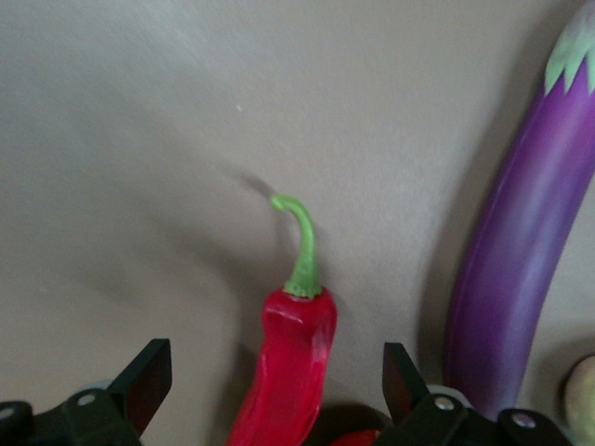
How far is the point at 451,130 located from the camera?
0.178 meters

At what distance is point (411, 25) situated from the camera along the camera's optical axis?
0.553ft

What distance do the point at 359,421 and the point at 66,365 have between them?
6.26 inches

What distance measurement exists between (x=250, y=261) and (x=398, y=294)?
0.080 m

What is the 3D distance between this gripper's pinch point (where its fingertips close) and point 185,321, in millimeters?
55

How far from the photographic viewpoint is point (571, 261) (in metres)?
0.188

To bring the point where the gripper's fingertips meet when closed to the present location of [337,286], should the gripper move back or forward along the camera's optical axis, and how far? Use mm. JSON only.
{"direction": "forward", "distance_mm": 23}

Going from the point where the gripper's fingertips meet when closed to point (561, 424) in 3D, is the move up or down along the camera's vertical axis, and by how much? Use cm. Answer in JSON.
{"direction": "down", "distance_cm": 4.6}

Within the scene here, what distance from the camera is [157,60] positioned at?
0.165 m

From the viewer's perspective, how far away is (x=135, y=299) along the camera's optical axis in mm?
182

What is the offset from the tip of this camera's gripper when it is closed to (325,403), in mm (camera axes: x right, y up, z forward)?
(24, -34, 31)

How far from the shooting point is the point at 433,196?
0.602 feet

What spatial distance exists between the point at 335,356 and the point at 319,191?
0.089m

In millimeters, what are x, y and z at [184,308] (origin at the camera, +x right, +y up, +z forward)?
(-59, -42, 184)

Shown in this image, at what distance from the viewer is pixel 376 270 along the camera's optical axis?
7.38 inches

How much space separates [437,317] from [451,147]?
0.294 feet

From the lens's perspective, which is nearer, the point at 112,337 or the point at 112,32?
the point at 112,32

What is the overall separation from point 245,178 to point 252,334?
0.081 m

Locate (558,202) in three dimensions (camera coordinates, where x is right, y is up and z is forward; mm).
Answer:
(116, 11, 160)

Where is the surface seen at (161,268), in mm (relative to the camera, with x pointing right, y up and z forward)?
(-70, -21, 180)

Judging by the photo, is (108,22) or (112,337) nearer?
(108,22)

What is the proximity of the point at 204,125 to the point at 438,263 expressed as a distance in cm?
13.7

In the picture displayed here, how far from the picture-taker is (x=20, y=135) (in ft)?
0.547

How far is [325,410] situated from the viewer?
0.196 metres
